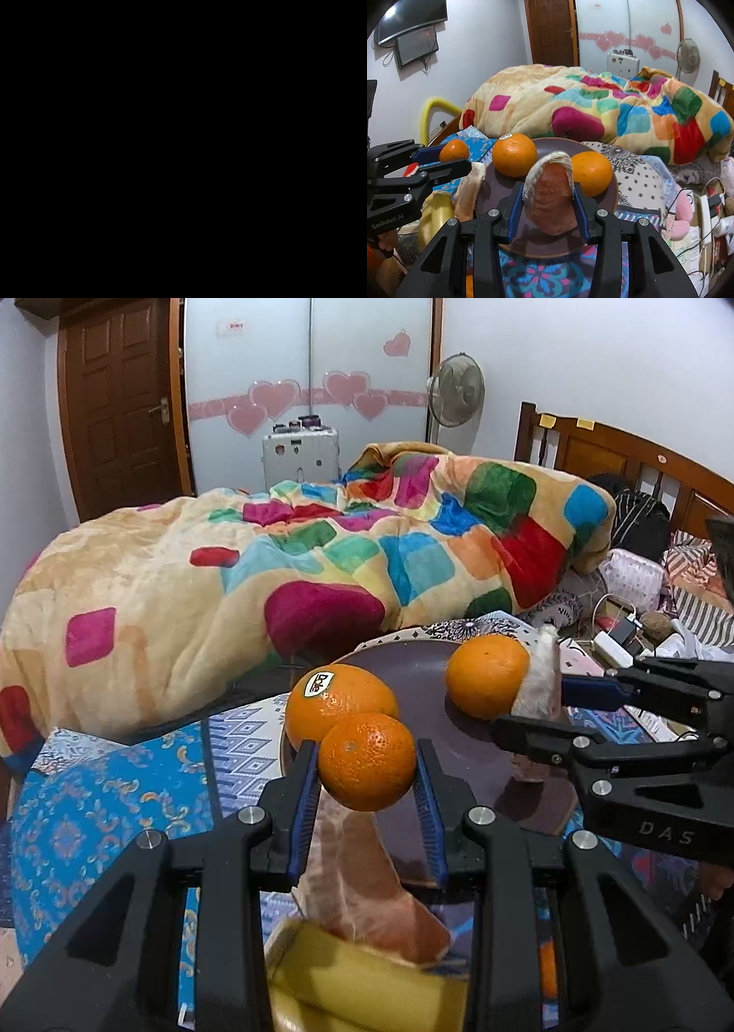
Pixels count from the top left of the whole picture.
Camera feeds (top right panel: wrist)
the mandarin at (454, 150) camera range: 11 centimetres
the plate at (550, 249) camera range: 12 centimetres
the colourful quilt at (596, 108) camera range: 43 centimetres
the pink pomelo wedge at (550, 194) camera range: 10 centimetres
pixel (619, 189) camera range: 17 centimetres
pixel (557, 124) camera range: 39 centimetres
